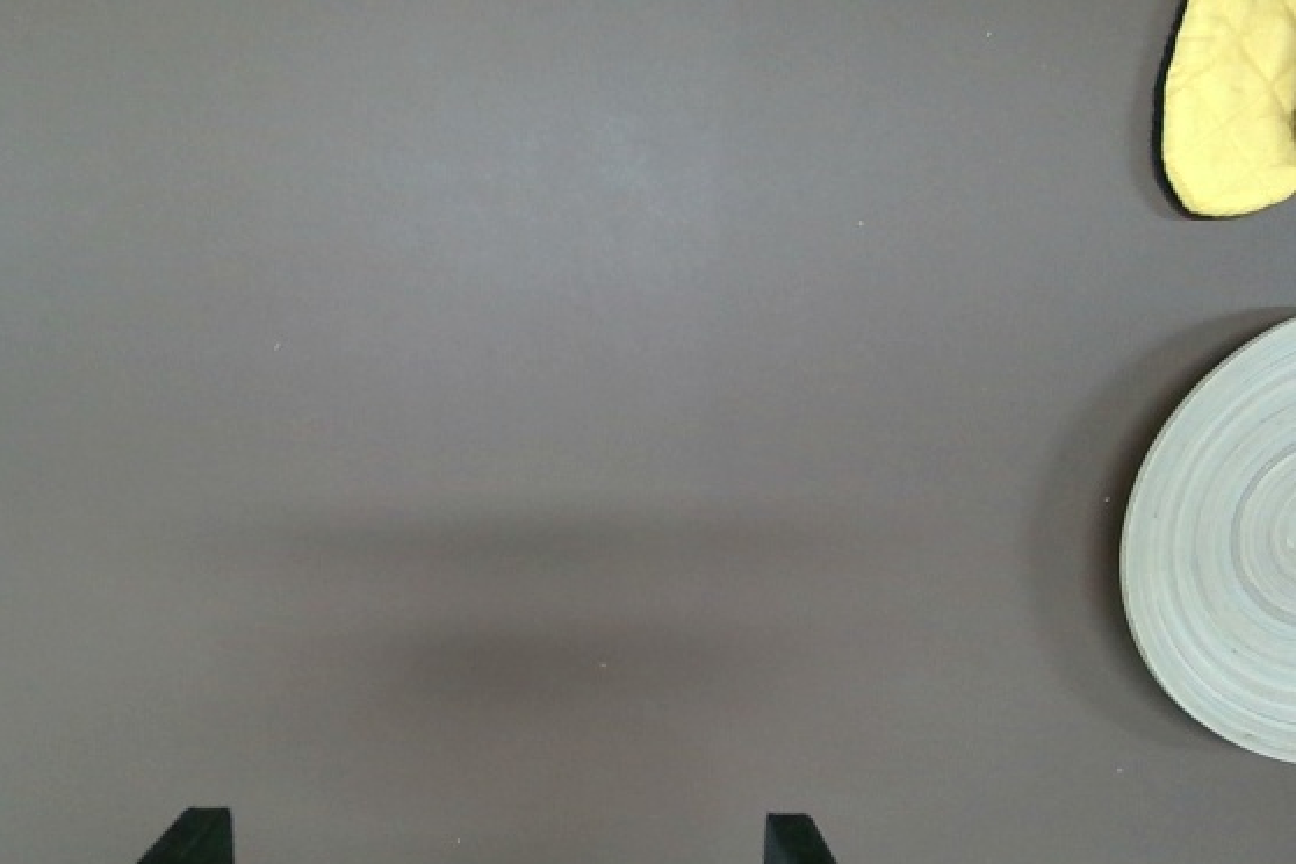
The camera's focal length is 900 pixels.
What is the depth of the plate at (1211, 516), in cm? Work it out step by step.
True span ≈ 23.4 cm
Edge pixels: (1208, 375), (1208, 728)
Span in the image = 728 − 375 = 353 px
Distance = focal length × true span / span in the image = 900 × 23.4 / 353 = 59.7 cm
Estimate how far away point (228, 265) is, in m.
0.555
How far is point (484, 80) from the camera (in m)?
0.534
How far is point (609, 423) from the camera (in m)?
0.569
